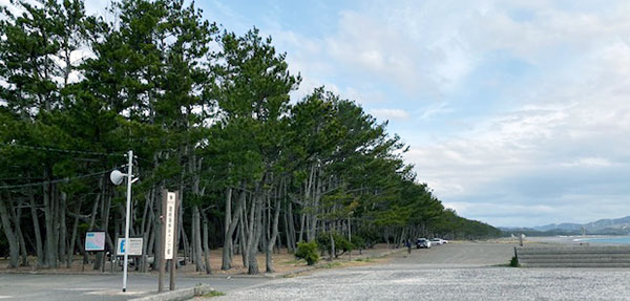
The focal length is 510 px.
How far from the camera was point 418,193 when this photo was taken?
192ft

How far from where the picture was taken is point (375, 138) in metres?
38.8

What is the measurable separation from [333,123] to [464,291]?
40.2 feet

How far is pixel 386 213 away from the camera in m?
43.2

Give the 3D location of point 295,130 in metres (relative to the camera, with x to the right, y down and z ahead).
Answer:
(-0.83, -0.85, 21.89)

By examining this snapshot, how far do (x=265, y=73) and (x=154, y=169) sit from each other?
20.4 feet

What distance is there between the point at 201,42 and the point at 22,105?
34.4ft

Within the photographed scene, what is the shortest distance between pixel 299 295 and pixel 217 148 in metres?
9.59

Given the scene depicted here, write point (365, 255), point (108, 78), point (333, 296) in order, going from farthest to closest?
point (365, 255)
point (108, 78)
point (333, 296)

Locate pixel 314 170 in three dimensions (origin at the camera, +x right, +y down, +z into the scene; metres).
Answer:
(-0.04, 1.42, 36.31)

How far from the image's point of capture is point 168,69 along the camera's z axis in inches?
870

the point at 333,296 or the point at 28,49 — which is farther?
the point at 28,49

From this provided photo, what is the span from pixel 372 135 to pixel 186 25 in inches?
668

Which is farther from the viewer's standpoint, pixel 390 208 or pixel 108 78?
pixel 390 208

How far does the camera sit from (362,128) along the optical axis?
125 ft

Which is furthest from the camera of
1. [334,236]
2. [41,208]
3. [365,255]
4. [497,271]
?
[365,255]

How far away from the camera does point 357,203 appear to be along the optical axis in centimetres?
3572

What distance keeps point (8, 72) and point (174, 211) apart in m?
16.9

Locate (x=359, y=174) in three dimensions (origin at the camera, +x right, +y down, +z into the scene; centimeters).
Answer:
(346, 187, 3966)

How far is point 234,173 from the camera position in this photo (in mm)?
20109

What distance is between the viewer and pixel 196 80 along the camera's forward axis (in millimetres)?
22484

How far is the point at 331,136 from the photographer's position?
23422 mm

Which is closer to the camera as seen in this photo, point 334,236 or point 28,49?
point 28,49
